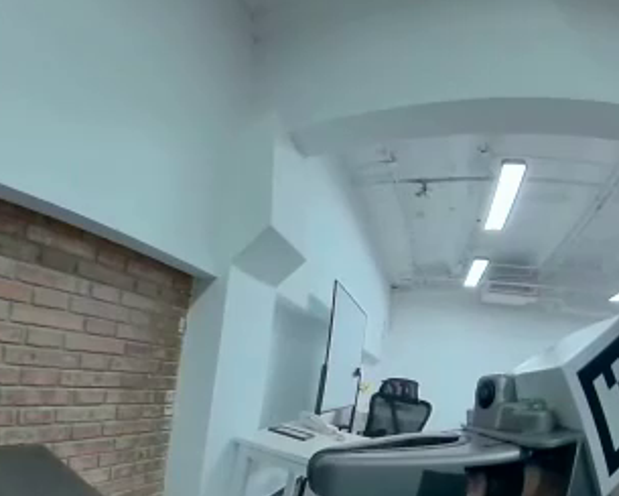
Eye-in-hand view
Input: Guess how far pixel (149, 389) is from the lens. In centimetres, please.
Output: The depth is 92.9 centimetres.
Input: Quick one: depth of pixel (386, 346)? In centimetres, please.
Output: It's 534.3 centimetres away.
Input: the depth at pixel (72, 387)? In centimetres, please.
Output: Roughly 64.3 centimetres from the viewpoint.
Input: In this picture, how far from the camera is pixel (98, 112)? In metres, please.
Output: Around 0.767 metres.
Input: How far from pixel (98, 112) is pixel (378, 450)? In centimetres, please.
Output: Estimated: 101.8 centimetres.
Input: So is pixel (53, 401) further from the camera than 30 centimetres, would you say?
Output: Yes
